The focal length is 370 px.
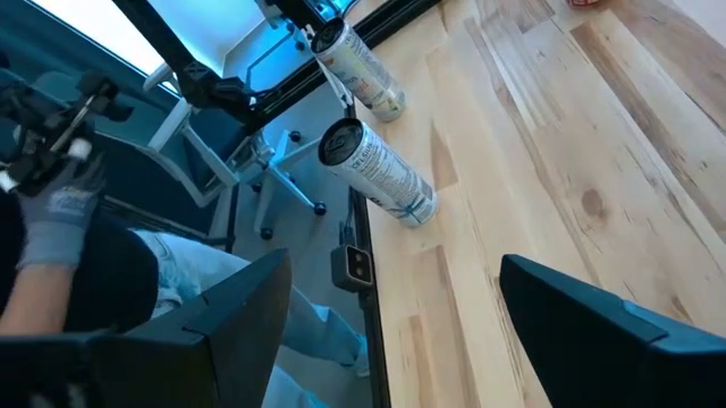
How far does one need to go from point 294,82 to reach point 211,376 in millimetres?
834

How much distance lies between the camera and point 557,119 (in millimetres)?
406

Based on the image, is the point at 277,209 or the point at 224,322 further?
the point at 277,209

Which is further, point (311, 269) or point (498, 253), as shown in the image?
point (311, 269)

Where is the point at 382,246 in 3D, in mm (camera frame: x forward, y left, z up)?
(477, -18, -53)

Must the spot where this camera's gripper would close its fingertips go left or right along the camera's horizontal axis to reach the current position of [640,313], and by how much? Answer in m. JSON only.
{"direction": "right", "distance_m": 0.041}

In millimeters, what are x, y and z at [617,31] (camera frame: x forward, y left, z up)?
(408, -277, 195)

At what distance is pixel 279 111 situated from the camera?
0.843 meters

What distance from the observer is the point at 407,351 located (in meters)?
0.397

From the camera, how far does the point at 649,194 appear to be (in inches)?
12.77

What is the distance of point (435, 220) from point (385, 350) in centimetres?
16.1

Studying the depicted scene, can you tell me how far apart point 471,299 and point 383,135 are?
0.290 meters

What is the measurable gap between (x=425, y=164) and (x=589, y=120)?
0.192 meters

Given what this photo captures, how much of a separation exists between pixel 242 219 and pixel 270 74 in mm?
1312

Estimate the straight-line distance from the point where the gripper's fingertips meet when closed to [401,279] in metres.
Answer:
0.339

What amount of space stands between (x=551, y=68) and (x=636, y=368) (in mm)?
456

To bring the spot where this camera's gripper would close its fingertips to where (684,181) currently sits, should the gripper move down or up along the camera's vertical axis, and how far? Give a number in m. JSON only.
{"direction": "up", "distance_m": 0.039}

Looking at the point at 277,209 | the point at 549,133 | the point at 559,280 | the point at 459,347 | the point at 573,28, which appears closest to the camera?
the point at 559,280

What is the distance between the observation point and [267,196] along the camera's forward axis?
85.48 inches

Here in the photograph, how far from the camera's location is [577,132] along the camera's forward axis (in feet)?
1.271

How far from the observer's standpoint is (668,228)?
1.004 ft

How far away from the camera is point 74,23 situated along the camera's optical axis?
92.92 inches

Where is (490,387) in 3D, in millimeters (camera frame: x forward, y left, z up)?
(335, -111, -166)

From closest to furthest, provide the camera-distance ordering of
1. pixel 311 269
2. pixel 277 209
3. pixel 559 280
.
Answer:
pixel 559 280 → pixel 311 269 → pixel 277 209

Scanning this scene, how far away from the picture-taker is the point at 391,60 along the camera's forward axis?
641 mm

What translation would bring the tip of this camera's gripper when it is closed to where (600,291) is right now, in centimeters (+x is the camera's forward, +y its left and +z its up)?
(-2.9, -4.0, -0.1)

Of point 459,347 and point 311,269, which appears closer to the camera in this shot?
point 459,347
